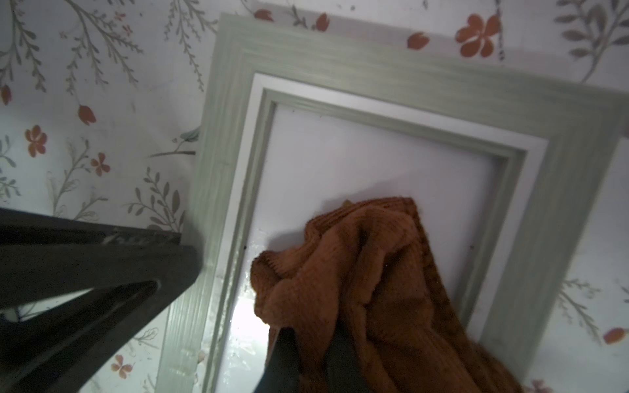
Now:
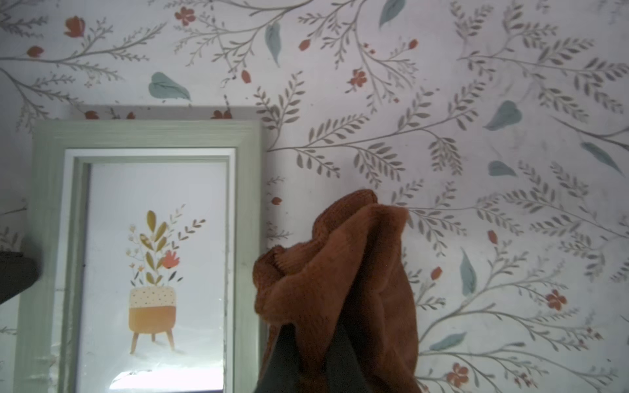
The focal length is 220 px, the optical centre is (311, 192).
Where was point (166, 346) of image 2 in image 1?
hidden
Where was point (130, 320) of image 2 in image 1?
hidden
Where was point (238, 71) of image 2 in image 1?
out of view
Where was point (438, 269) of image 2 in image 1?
out of view
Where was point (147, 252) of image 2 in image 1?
hidden
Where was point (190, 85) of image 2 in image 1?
out of view
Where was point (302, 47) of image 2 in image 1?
out of view
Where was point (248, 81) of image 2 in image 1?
out of view
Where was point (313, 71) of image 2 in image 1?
out of view
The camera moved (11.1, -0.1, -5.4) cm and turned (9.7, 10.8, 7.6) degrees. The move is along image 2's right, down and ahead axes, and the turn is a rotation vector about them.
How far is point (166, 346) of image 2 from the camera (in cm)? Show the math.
Match in image 1: hidden, so can't triangulate
Depth by eye ≈ 15.3 cm
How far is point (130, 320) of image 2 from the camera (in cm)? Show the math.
Match in image 1: hidden, so can't triangulate
Depth by eye ≈ 15.3 cm
